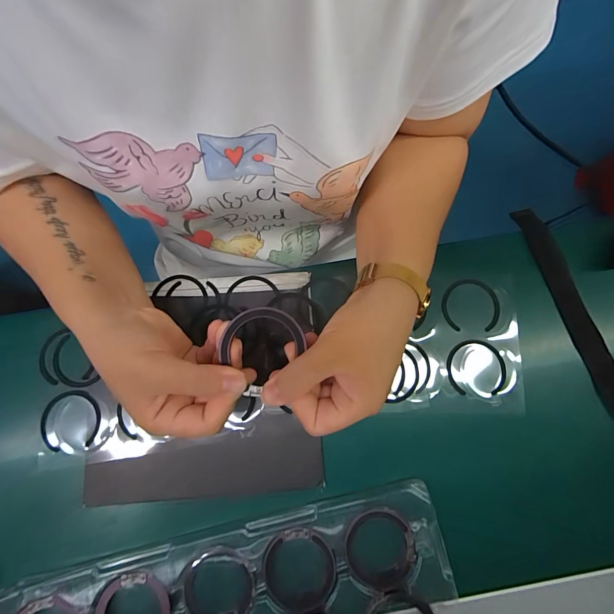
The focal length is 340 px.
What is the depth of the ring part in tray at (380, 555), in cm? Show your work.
Opposite edges: (383, 507), (382, 592)
Real size ≈ 6.8 cm
Apparent size = √((383 − 382)² + (592 − 507)²) = 85 px
Distance from the camera = focal length × real size / apparent size = 340 × 6.8 / 85 = 27.2 cm
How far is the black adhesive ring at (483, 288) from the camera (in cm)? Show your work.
Opposite edges: (441, 305), (500, 305)
Real size ≈ 5.6 cm
Apparent size = 500 − 441 = 59 px
Distance from the camera = focal length × real size / apparent size = 340 × 5.6 / 59 = 32.3 cm
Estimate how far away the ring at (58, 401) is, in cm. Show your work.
Opposite edges: (60, 393), (59, 451)
Real size ≈ 5.1 cm
Apparent size = √((60 − 59)² + (451 − 393)²) = 58 px
Distance from the camera = focal length × real size / apparent size = 340 × 5.1 / 58 = 29.9 cm
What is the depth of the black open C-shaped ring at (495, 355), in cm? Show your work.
Opposite edges: (446, 368), (506, 368)
Real size ≈ 5.5 cm
Apparent size = 506 − 446 = 60 px
Distance from the camera = focal length × real size / apparent size = 340 × 5.5 / 60 = 31.2 cm
